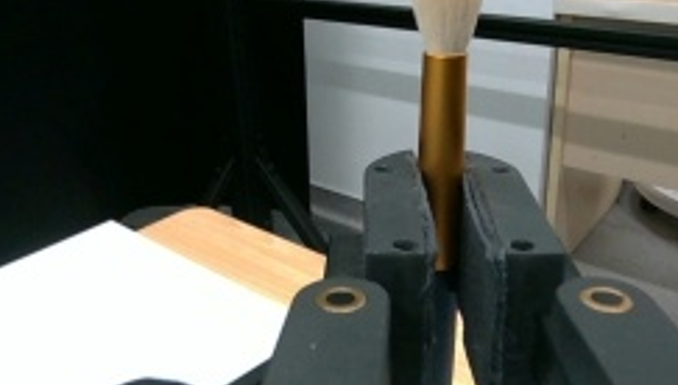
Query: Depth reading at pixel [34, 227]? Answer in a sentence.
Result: It's 143 cm away.
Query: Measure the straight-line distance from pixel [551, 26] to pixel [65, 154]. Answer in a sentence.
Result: The distance is about 109 cm.
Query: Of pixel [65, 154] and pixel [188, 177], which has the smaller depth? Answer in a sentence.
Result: It's pixel [65, 154].
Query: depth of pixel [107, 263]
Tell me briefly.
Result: About 54 cm from the camera.
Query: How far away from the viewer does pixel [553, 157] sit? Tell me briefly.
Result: 139 cm.
